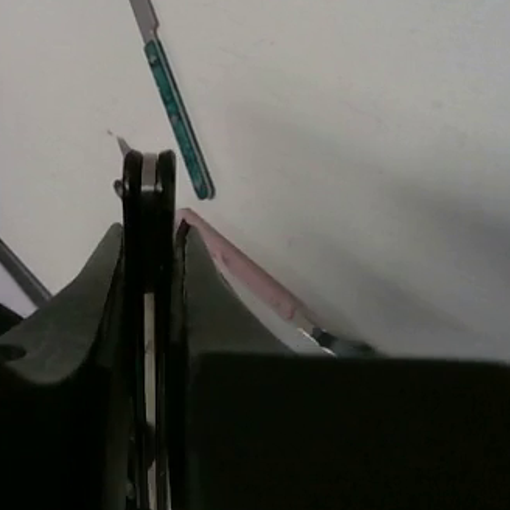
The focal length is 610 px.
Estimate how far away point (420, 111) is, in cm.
27.4
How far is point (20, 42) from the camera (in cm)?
60.3
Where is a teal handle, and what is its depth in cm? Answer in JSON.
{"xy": [173, 101], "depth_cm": 41.1}
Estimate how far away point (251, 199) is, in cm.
37.2
